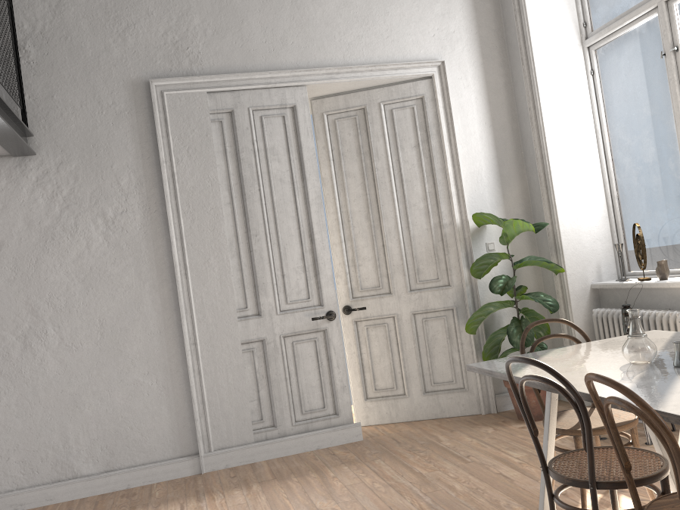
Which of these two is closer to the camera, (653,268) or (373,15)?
(653,268)

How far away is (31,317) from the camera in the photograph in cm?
470

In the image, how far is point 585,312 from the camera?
17.6 feet

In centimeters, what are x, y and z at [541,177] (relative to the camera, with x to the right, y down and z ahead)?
(163, -63, 545)

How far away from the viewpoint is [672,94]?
15.3 feet

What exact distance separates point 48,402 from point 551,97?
14.6 ft

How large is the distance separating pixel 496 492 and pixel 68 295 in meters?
3.16

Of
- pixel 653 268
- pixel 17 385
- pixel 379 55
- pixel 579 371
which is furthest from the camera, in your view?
pixel 379 55

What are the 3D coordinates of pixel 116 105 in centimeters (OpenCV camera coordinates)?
(-165, -110, 492)

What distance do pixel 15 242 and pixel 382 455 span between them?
9.81 feet

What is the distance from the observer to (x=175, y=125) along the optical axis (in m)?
5.02

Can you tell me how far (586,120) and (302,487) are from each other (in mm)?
3618

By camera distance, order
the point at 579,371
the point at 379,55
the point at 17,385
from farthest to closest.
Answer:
the point at 379,55 > the point at 17,385 > the point at 579,371

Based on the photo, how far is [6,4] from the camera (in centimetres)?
477

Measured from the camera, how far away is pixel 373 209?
18.6 feet

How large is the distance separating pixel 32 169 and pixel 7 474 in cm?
212

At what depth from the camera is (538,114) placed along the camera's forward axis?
542cm

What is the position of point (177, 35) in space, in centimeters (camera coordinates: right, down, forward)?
(-123, -166, 506)

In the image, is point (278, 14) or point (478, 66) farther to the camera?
point (478, 66)

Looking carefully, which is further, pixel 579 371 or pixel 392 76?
pixel 392 76

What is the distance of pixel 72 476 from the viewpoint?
4705 millimetres

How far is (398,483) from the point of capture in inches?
161

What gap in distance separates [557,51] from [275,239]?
2740 millimetres
